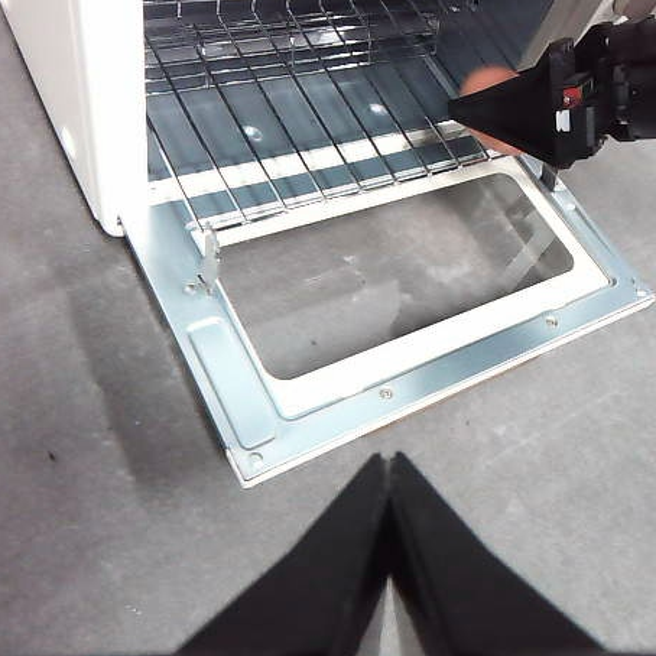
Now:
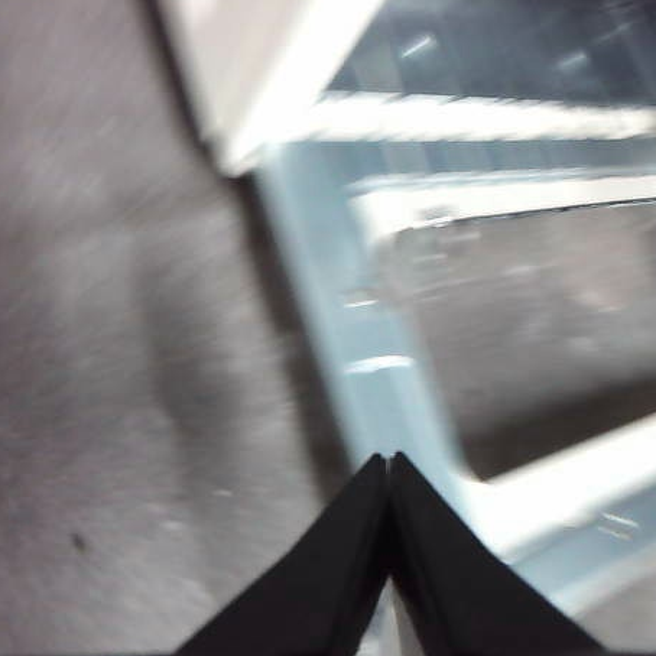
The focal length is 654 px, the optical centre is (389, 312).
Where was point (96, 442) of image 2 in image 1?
[57, 404]
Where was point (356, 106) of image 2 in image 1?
[181, 181]
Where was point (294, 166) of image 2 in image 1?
[147, 225]
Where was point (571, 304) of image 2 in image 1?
[396, 271]
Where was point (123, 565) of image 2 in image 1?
[79, 466]
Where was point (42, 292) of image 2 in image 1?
[18, 330]
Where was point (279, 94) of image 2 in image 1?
[112, 188]
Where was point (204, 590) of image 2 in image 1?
[129, 474]
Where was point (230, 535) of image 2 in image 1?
[144, 444]
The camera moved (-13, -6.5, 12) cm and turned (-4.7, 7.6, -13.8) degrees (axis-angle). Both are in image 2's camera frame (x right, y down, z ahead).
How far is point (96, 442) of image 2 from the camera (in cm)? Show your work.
Match in image 1: (57, 404)
Lens distortion: small
Without the rotation = (57, 404) rotated by (4.7, -7.6, 13.8) degrees = (-66, 257)
Parallax in y = 257 - 442 = -185 px
Pixels from centre = 257 - 312 = -55 px
Depth = (focal length * move down - pixels from centre * move ahead) / parallax = (654 * (-6.5) - (-55) * 12) / (-185) = (-4251 - (-660)) / (-185) = -3591 / (-185) = 19.4 cm
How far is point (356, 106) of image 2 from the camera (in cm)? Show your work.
Match in image 1: (181, 181)
Lens distortion: small
Without the rotation = (181, 181) rotated by (4.7, -7.6, 13.8) degrees = (123, 56)
Parallax in x = 123 - 356 = -233 px
Pixels from centre = 123 - 389 = -266 px
Depth = (focal length * move right - pixels from centre * move ahead) / parallax = (654 * (-13) - (-266) * 12) / (-233) = (-8502 - (-3192)) / (-233) = -5310 / (-233) = 22.8 cm
